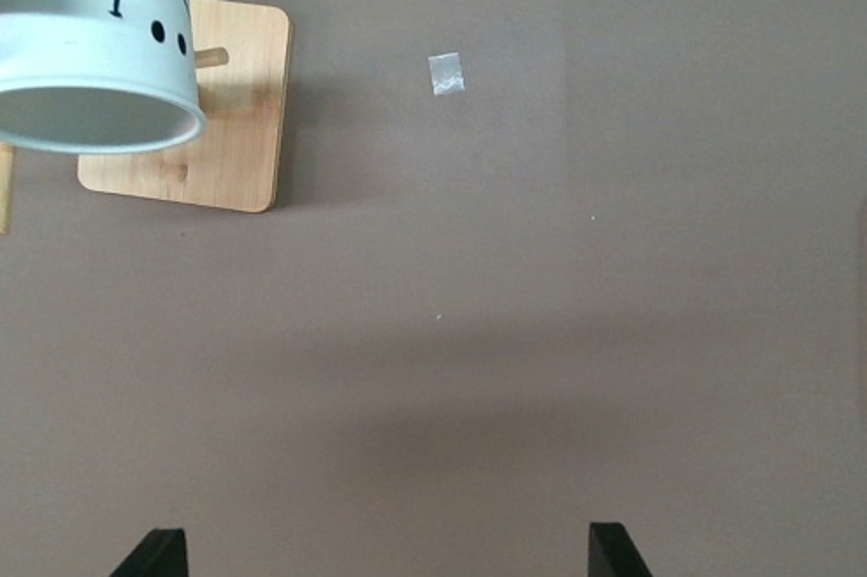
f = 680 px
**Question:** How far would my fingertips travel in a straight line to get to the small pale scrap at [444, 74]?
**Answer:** Approximately 17 in.

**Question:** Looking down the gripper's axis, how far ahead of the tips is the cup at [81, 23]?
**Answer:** It's 4 in.

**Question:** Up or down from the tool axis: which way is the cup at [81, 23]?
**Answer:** Move up.

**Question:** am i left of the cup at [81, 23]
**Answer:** no

